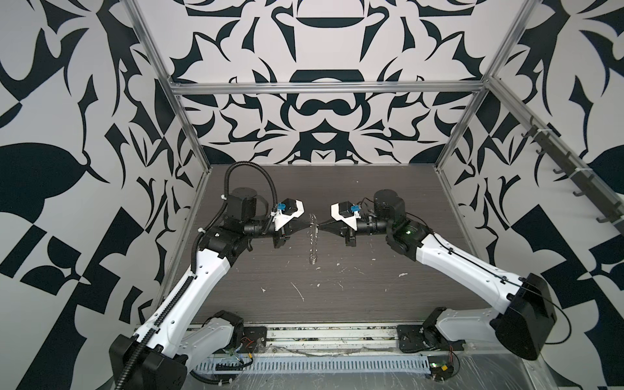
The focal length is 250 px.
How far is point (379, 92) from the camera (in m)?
0.98
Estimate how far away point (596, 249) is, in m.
0.58
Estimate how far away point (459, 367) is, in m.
0.71
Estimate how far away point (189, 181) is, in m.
1.13
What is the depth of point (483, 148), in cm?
97.1
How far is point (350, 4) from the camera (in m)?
0.76
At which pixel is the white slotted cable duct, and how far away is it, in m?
(279, 364), 0.716 m
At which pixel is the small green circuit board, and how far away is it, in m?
(441, 370), 0.715 m
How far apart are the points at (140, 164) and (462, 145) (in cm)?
128.3
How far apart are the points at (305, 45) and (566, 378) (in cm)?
124.7
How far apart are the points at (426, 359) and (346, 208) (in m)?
0.56
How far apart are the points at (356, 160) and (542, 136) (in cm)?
71.0
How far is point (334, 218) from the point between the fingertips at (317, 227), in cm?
10.2
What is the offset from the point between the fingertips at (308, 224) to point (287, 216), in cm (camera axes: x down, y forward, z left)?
-3.2, -10.6, 4.8
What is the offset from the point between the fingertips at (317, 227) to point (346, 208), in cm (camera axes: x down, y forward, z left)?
-6.0, -11.3, -6.4
